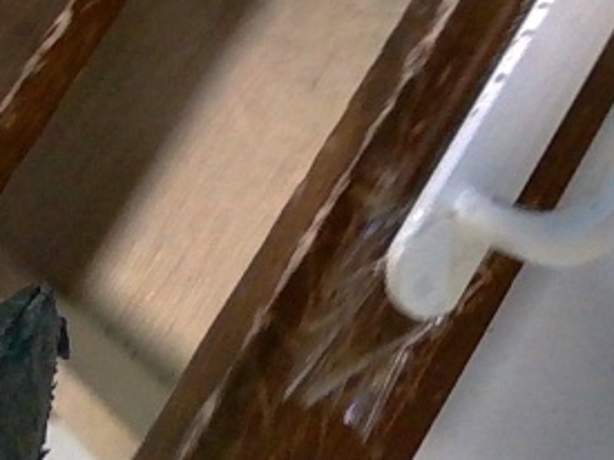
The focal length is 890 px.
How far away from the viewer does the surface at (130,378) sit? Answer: About 25.9 centimetres
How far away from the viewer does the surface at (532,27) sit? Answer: About 17.6 centimetres
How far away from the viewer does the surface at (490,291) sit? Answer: About 21.4 centimetres
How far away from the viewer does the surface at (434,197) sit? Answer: About 17.6 centimetres
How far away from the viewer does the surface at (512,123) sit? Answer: About 18.0 centimetres
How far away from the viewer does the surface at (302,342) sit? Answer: About 17.1 centimetres
